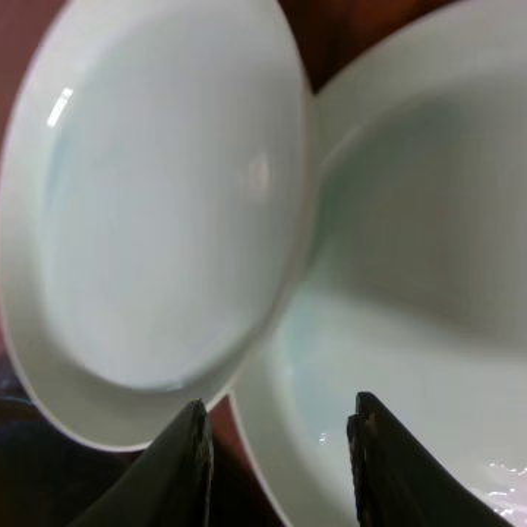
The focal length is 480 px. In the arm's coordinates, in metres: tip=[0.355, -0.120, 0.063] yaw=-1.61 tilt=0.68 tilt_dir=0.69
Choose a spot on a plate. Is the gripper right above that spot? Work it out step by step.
Plate: pixel (517, 300)
Going straight down, the gripper lands at: (372, 378)
Offset right in the image ~ 0.044 m
Offset up in the image ~ 0.027 m
Image right, in the arm's axes = (cos(yaw), sin(yaw)) = (cos(-1.61), sin(-1.61)) = (-0.039, -0.999)
Image up, in the arm's axes = (-sin(yaw), cos(yaw)) = (0.999, -0.039)
Move = offset right * image right + offset up * image up = 0.044 * (-0.039, -0.999) + 0.027 * (0.999, -0.039) = (0.025, -0.045) m
Target = tip + move = (0.355, -0.120) + (0.025, -0.045) = (0.380, -0.165) m
Distance to move = sqrt(0.025**2 + (-0.045)**2) = 0.051 m
Lined up (within 0.02 m)? 0.051 >= 0.02, so no
